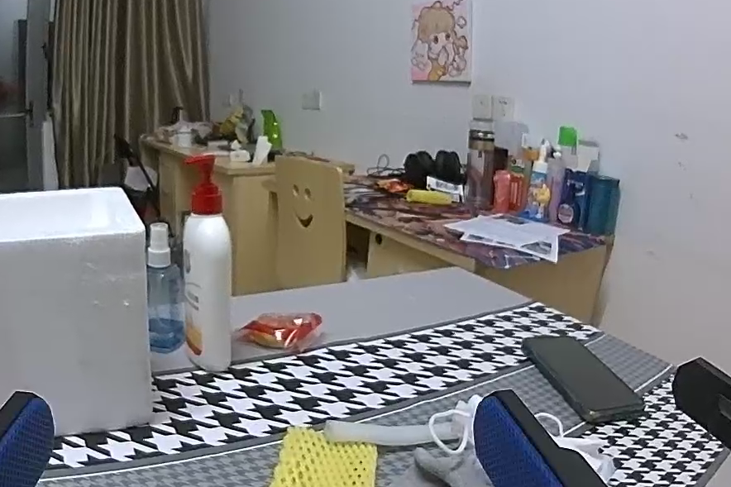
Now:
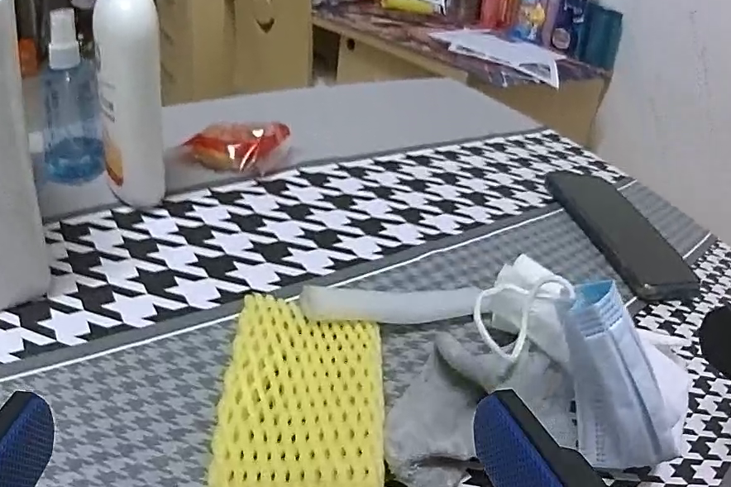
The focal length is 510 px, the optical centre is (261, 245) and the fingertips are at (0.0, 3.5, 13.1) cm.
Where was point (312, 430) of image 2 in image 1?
out of view
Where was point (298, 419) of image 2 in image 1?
out of view
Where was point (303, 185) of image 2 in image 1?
[331, 359]
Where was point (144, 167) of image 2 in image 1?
[217, 343]
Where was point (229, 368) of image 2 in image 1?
[276, 467]
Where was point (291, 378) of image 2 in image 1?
[316, 472]
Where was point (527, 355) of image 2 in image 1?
[472, 456]
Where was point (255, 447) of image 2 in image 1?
out of view
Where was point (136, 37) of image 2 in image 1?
[218, 254]
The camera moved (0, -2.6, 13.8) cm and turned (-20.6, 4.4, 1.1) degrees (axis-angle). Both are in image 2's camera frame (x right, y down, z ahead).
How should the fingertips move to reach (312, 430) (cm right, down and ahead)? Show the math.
Match in image 1: out of view, so can't triangulate
Estimated depth ≈ 18.4 cm
Right of the camera ≈ 2.0 cm
Down from the camera ≈ 7.0 cm
From the fingertips = (right, down, depth) - fingertips = (2.0, 7.0, 18.4) - (0.0, 3.5, 13.1) = (2.0, 3.5, 5.3) cm
Between the fingers? no
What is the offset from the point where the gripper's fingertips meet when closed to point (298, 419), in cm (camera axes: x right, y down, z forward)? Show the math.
Match in image 1: out of view, so can't triangulate
Estimated depth ≈ 19.0 cm
Right of the camera ≈ 1.5 cm
Down from the camera ≈ 6.8 cm
From the fingertips = (right, down, depth) - fingertips = (1.5, 6.8, 19.0) - (0.0, 3.5, 13.1) = (1.5, 3.3, 5.9) cm
Between the fingers? no
